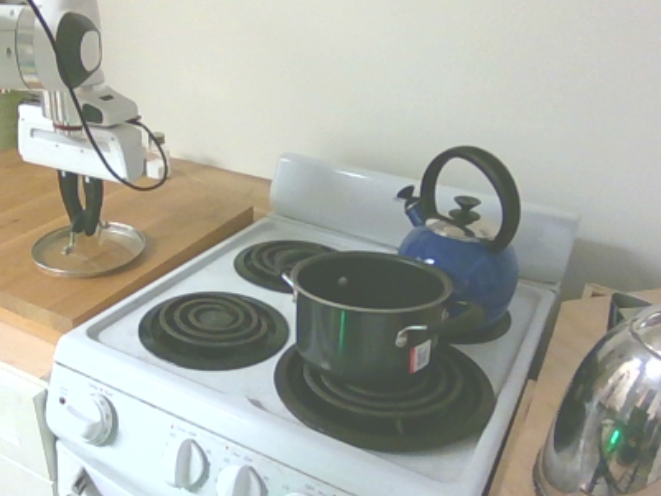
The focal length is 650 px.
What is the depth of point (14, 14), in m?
0.73
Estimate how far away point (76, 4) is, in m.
0.77
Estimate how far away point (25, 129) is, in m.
0.92
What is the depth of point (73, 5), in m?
0.76
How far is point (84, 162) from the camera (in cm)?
89.0
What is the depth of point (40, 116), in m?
0.90
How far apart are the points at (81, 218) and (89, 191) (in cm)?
6.4
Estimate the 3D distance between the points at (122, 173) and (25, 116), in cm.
17.6
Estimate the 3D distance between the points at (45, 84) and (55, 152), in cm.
16.9
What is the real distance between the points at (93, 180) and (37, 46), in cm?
22.1
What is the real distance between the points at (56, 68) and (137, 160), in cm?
17.5
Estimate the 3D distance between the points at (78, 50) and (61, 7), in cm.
5.4
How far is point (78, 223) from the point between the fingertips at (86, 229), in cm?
1.5
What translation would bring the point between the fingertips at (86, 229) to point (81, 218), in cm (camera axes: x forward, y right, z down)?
0.0, -0.7, -1.7
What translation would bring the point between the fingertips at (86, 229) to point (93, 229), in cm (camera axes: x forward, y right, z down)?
-1.6, 1.3, 0.1
